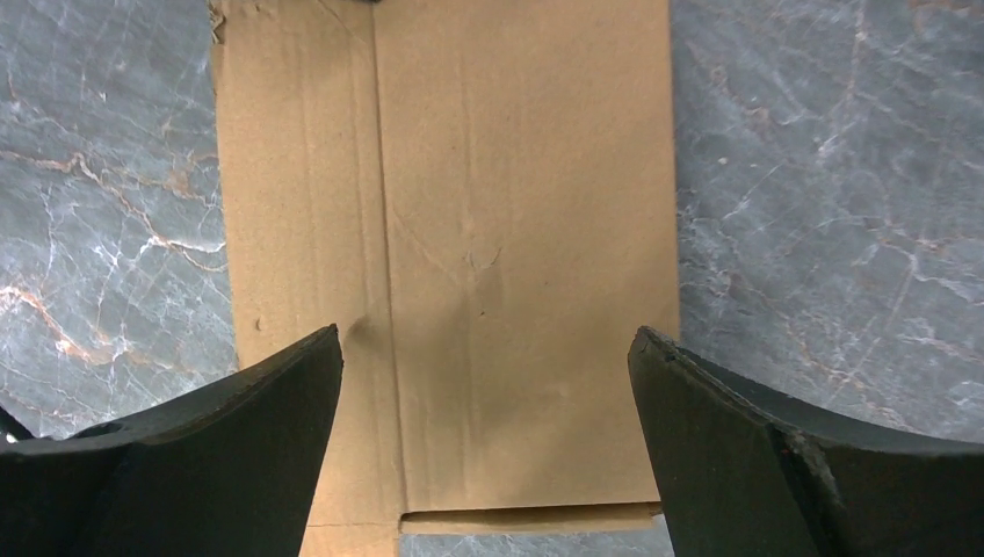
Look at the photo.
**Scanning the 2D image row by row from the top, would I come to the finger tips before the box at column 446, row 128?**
No.

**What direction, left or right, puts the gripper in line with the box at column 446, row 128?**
For the box at column 446, row 128, it's left.

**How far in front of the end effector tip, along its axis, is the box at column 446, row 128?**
5.1 centimetres.

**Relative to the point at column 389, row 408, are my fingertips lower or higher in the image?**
In the image, the fingertips appear higher than the point at column 389, row 408.

